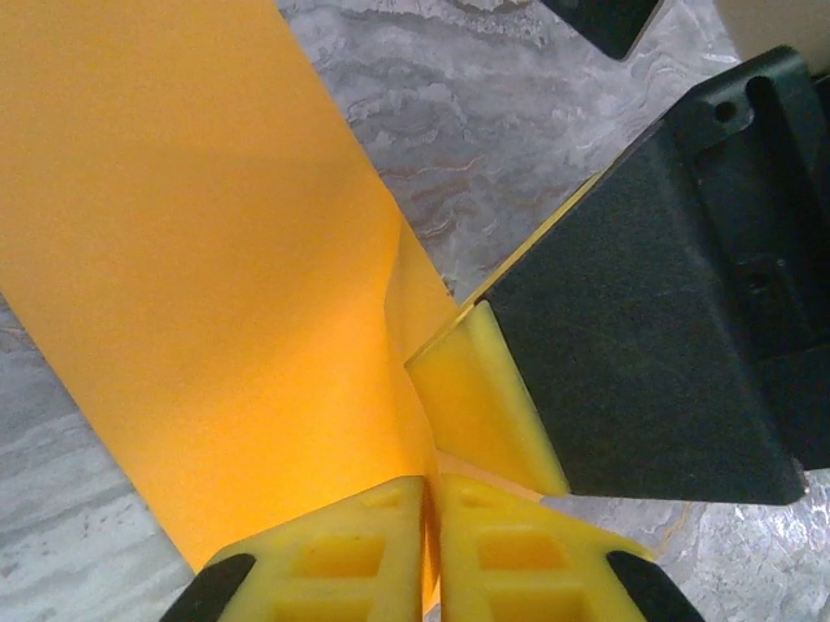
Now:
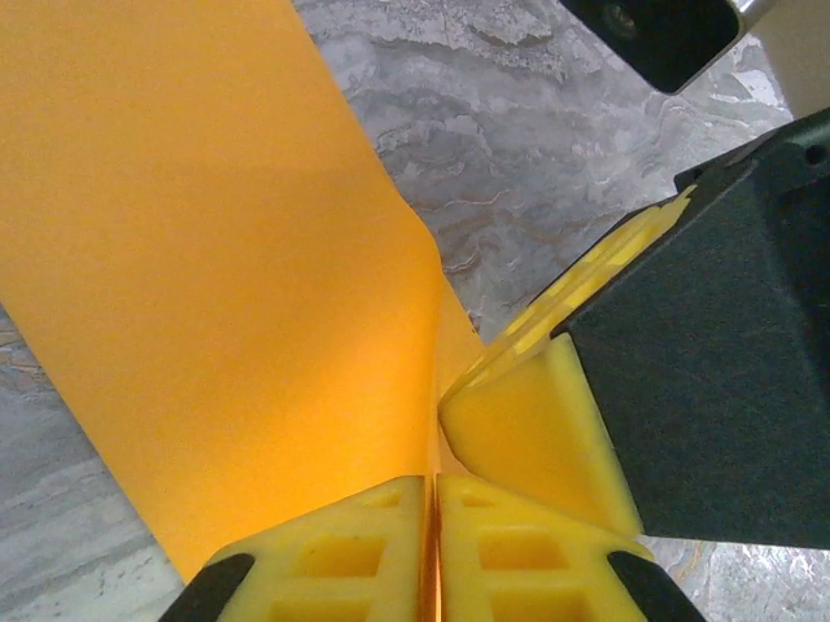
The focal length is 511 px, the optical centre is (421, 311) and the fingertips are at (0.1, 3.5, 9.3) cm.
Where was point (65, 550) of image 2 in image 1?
[51, 495]
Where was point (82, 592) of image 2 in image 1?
[68, 534]
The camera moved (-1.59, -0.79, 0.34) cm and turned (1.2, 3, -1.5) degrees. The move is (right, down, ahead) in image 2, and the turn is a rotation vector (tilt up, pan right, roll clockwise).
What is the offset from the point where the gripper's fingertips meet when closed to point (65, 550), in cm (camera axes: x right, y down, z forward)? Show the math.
In image 1: (51, 495)
Lens distortion: small
With the camera's turn undone = (51, 495) rotated by (-1.2, -3, 1.5) degrees = (0, 504)
Disparity in x = 0 - 65 = -65 px
Pixels from centre = 0 - 421 = -421 px
Depth = (focal length × move right - pixels from centre × move ahead) / disparity = (511 × (-1.59) - (-421) × 0.34) / (-65) = (-812.49 - (-143.14)) / (-65) = -669.35 / (-65) = 10.3 cm
Right of the camera = (x - centre x) × depth / focal length = (65 - 421) × 10.3 / 511 = -7.2 cm
Down from the camera = (y - centre y) × depth / focal length = (550 - 311) × 10.3 / 511 = 4.8 cm
Offset = (right, down, depth) - fingertips = (-7.2, 4.8, 10.3) - (0.1, 3.5, 9.3) = (-7.3, 1.3, 1.0) cm
Would closing now pinch that exact spot? no
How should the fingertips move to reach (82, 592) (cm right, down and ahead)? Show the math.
In image 1: (68, 534)
Lens distortion: small
With the camera's turn undone = (68, 534) rotated by (-1.2, -3, 1.5) degrees = (17, 546)
Disparity in x = 17 - 82 = -65 px
Pixels from centre = 17 - 421 = -404 px
Depth = (focal length × move right - pixels from centre × move ahead) / disparity = (511 × (-1.59) - (-404) × 0.34) / (-65) = (-812.49 - (-137.36)) / (-65) = -675.13 / (-65) = 10.4 cm
Right of the camera = (x - centre x) × depth / focal length = (82 - 421) × 10.4 / 511 = -6.9 cm
Down from the camera = (y - centre y) × depth / focal length = (592 - 311) × 10.4 / 511 = 5.7 cm
Offset = (right, down, depth) - fingertips = (-6.9, 5.7, 10.4) - (0.1, 3.5, 9.3) = (-7.0, 2.2, 1.1) cm
Would closing now pinch that exact spot? no
